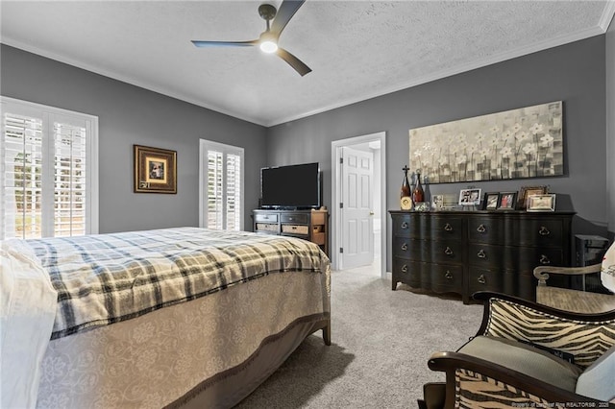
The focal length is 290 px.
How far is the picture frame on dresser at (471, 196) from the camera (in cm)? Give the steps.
Edge pixels: (459, 197), (480, 197)
True size ≈ 25.5 cm
Apparent size = 480 - 459 = 21 px
Distance from the camera = focal length · true size / apparent size = 290 · 25.5 / 21 = 352.1 cm
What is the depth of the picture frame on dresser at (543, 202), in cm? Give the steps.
Edge pixels: (527, 202), (556, 202)
True size ≈ 28.0 cm
Apparent size = 556 - 527 = 29 px
Distance from the camera = focal length · true size / apparent size = 290 · 28.0 / 29 = 280.0 cm
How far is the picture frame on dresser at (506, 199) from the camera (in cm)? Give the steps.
Edge pixels: (499, 201), (515, 201)
True size ≈ 17.7 cm
Apparent size = 515 - 499 = 16 px
Distance from the camera = focal length · true size / apparent size = 290 · 17.7 / 16 = 320.8 cm
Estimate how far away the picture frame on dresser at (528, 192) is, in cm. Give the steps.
Edge pixels: (517, 208), (547, 186)
True size ≈ 38.3 cm
Apparent size = √((547 - 517)² + (208 - 186)²) = 37 px
Distance from the camera = focal length · true size / apparent size = 290 · 38.3 / 37 = 300.2 cm
